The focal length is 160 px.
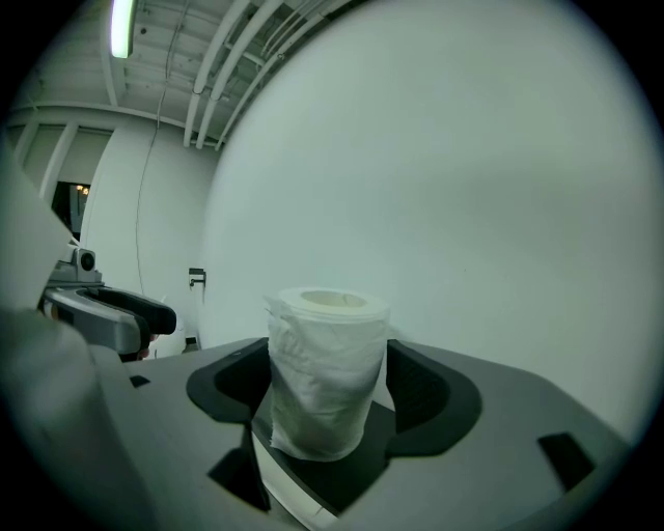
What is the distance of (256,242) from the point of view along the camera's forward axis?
32.1 cm

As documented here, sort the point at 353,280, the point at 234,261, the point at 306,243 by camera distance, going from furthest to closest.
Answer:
1. the point at 234,261
2. the point at 306,243
3. the point at 353,280

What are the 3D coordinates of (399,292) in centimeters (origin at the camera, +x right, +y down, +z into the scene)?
(6.0, 2.8, 12.8)

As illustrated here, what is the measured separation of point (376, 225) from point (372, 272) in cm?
4.6

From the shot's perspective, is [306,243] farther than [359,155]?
Yes

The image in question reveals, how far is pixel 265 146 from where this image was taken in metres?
0.389

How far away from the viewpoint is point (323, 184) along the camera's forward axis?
203mm

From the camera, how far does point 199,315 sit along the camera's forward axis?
109.2cm

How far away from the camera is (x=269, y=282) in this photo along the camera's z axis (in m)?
0.268

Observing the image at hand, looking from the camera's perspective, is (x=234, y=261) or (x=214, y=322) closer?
(x=234, y=261)

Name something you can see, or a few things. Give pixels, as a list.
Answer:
- roll [324, 379]

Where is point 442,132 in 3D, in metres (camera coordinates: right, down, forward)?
(0.108, -0.125, 0.106)

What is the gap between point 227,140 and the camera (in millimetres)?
1453

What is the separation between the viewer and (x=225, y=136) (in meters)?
1.482

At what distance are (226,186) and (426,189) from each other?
0.935 metres

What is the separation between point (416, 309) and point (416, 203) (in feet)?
0.300

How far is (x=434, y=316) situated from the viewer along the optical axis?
108 millimetres

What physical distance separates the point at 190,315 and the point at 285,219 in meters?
2.313
